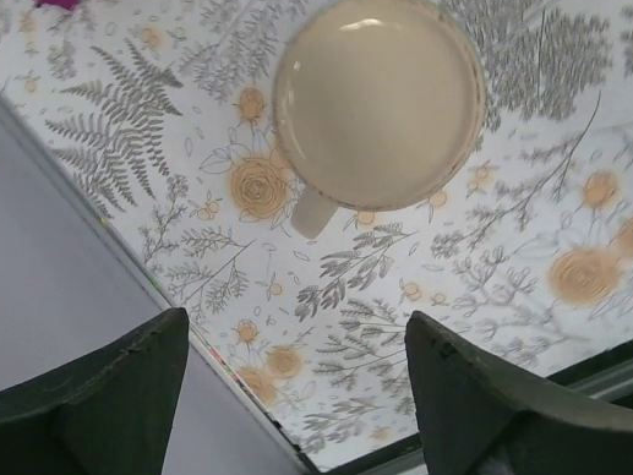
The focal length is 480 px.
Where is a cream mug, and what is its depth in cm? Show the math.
Pixel: (378, 86)
Opposite edges: (276, 127), (484, 89)
Size in the image = sqrt((484 - 276)^2 + (127 - 89)^2) = 211 px
Real size ≈ 7.2 cm
Depth = focal length * real size / size in the image = 480 * 7.2 / 211 = 16.4 cm
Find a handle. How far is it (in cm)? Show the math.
Pixel: (314, 211)
Opposite edges: (297, 205), (326, 223)
Size in the image = sqrt((326 - 297)^2 + (223 - 205)^2) = 34 px
Real size ≈ 2.4 cm
Depth = focal length * real size / size in the image = 480 * 2.4 / 34 = 33.9 cm
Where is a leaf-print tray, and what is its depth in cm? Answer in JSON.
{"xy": [550, 254], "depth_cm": 30.1}
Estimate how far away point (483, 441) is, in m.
0.088
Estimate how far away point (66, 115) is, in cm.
35.3
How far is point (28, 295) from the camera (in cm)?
34.7
